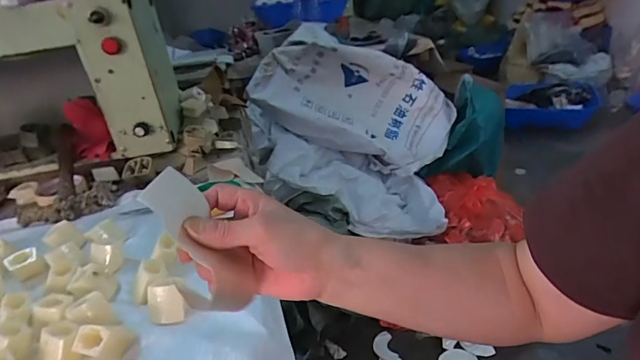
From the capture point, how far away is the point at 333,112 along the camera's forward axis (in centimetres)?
131.9

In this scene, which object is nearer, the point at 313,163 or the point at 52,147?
the point at 52,147

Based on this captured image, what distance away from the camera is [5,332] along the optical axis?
0.415 meters

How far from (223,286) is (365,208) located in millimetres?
988

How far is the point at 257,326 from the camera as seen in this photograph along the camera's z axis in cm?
41.9

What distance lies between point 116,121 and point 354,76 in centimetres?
88.5

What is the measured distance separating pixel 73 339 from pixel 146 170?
0.398 m

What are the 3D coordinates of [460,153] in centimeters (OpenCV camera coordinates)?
(49.5, -9.5, 146.9)

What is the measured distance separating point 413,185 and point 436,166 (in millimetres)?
175

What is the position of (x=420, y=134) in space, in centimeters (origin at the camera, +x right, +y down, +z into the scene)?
(35.7, -16.2, 148.6)

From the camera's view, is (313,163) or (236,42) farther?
(236,42)

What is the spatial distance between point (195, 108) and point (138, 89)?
0.143 m

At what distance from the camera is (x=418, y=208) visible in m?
1.288

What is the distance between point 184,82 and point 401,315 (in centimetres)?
134.9

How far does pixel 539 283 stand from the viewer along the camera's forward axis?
33.5 centimetres

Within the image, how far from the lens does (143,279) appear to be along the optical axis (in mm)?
466

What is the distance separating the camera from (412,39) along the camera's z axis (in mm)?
1944

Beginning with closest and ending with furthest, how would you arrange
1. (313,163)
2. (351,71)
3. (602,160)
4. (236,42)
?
(602,160), (313,163), (351,71), (236,42)

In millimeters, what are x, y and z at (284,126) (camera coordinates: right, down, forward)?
(-112, -169, 1313)

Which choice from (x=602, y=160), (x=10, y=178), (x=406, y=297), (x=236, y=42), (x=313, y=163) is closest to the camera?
(x=602, y=160)

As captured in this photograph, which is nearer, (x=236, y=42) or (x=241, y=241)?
(x=241, y=241)

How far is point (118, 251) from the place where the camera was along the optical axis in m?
0.543

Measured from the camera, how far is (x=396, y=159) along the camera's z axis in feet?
4.523
